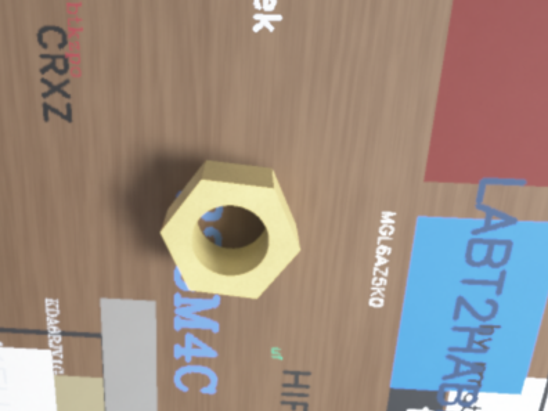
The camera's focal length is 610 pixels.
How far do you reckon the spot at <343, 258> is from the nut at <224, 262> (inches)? ~1.7 in
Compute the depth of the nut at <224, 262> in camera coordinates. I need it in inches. About 8.1 in from the camera.
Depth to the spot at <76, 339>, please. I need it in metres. I'd say 0.227 m.
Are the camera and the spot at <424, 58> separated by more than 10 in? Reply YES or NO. NO.
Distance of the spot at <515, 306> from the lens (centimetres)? The spot at <515, 306> sits about 22.8 cm away.
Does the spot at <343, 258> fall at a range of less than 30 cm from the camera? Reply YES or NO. YES.
